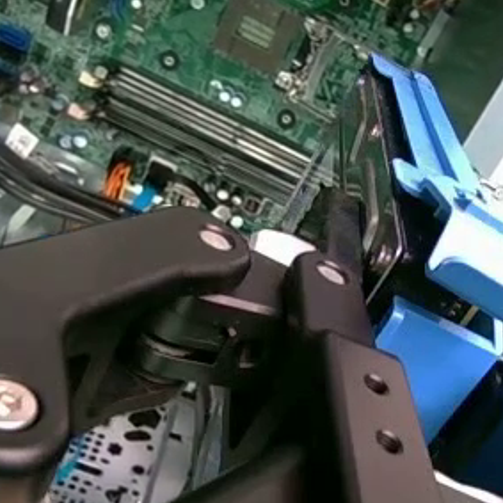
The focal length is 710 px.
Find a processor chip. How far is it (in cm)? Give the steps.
Pixel: (258, 27)
Endpoints: (222, 12), (291, 46)
Apparent size = sqrt((291 - 222)**2 + (46 - 12)**2) = 77 px
Physical size ~ 4.2 cm
Depth = focal length * physical size / apparent size = 710 * 4.2 / 77 = 38.7 cm
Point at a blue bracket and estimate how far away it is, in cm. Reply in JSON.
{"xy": [479, 258], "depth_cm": 13.0}
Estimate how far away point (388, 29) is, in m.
0.39
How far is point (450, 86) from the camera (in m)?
0.34
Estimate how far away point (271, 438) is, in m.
0.10
